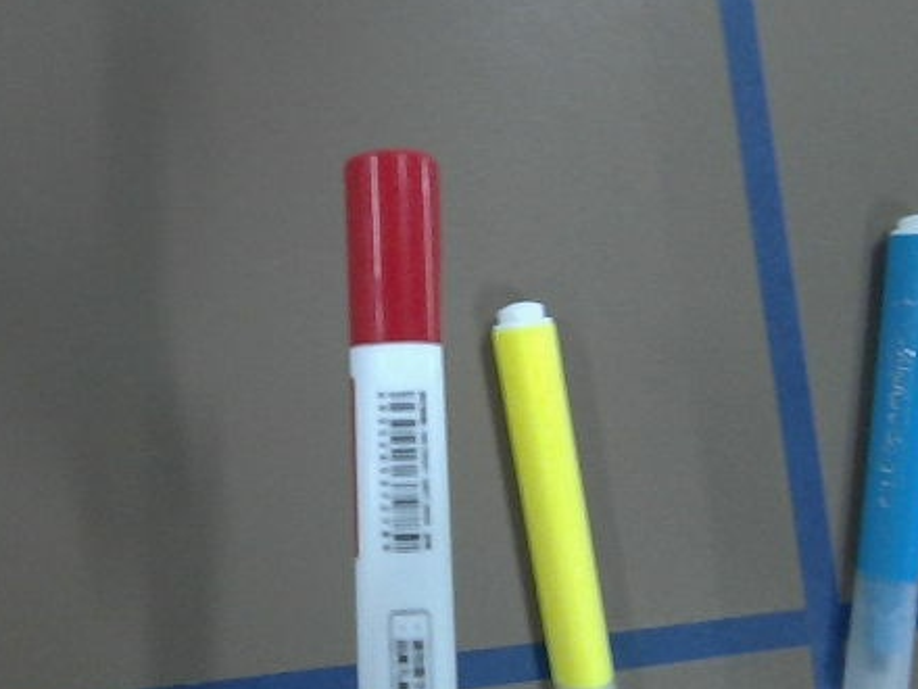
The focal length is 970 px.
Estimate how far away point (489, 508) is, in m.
0.259
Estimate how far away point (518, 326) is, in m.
0.249
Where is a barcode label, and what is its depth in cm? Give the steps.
Position in the image: (403, 410)
Edges: (401, 391), (406, 551)
Span in pixels = √((406 − 401)² + (551 − 391)²) = 160 px
Real span ≈ 2.3 cm
Depth = focal length × real span / span in pixels = 970 × 2.3 / 160 = 13.9 cm
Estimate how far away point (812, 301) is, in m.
0.269
